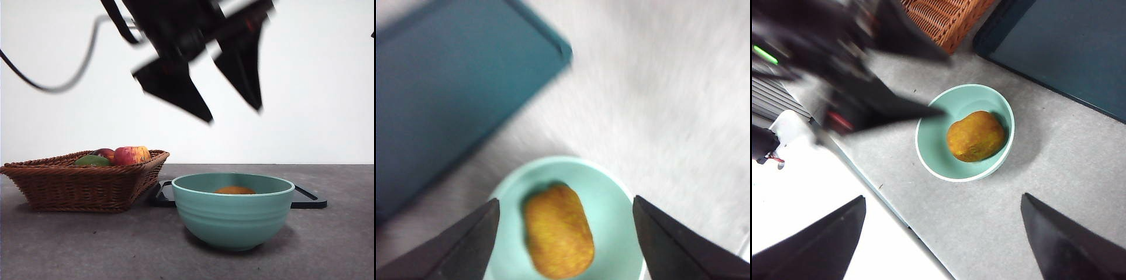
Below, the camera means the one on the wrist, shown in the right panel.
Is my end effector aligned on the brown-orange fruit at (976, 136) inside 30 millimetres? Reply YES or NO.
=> NO
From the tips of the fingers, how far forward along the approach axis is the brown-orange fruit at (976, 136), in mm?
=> 180
